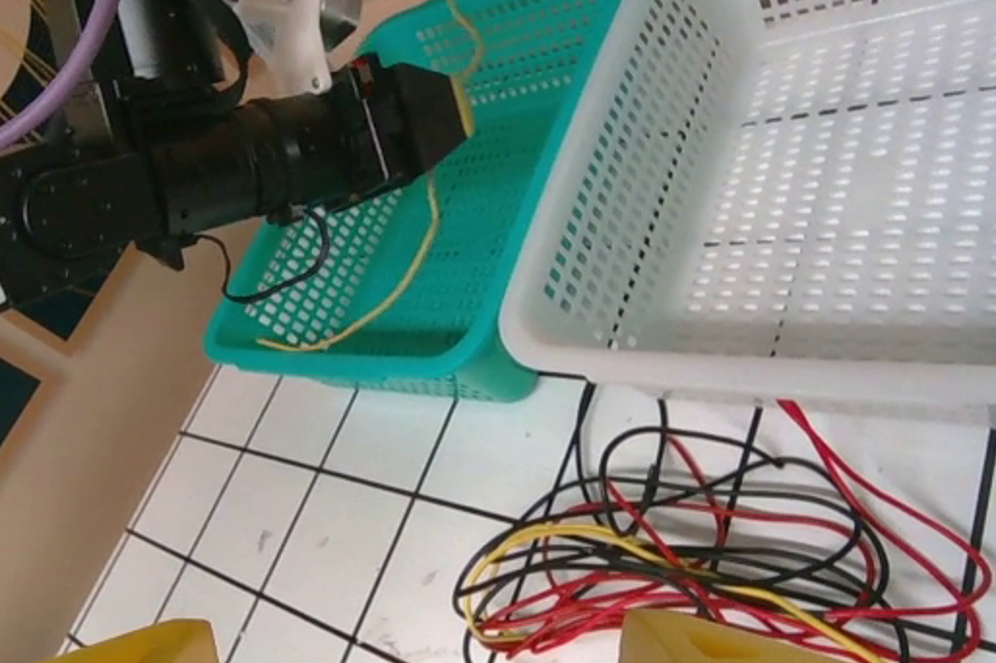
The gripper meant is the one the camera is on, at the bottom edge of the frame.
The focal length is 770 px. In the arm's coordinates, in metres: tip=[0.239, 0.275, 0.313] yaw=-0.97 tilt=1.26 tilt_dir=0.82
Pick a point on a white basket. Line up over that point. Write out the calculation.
White basket: pixel (778, 212)
Going straight down, the gripper lands: below the picture
Gap right in the picture ≈ 0.079 m
Gap up in the picture ≈ 0.334 m
Picture right, in the arm's axes = (cos(yaw), sin(yaw)) = (cos(-0.97), sin(-0.97)) = (0.565, -0.825)
Picture up, in the arm's axes = (-sin(yaw), cos(yaw)) = (0.825, 0.565)
Move = gap right × picture right + gap up × picture up = 0.079 × (0.565, -0.825) + 0.334 × (0.825, 0.565) = (0.320, 0.124) m
New position = tip + move = (0.239, 0.275) + (0.320, 0.124) = (0.559, 0.399) m
Distance to move = √(0.320² + 0.124²) = 0.343 m
Lined up already (within 0.02 m)? 0.343 ≥ 0.02, so no
